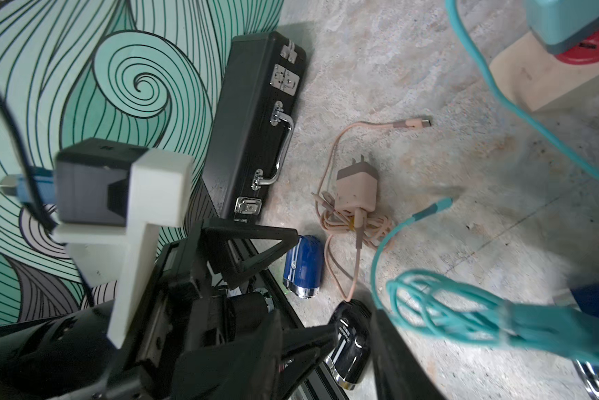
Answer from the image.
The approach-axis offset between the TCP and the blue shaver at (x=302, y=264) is 0.16 m.
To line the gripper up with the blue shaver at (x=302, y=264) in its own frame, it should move 0.03 m left and 0.12 m down.
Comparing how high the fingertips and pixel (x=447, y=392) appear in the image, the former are higher.
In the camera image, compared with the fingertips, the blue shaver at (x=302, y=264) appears higher.
